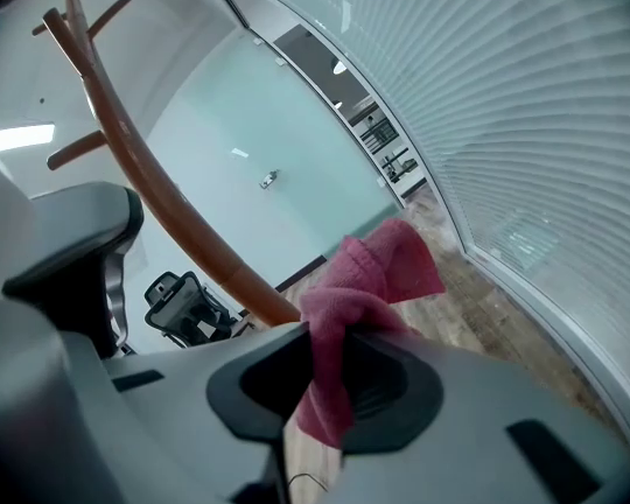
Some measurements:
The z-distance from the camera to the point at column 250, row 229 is 149.0 cm.
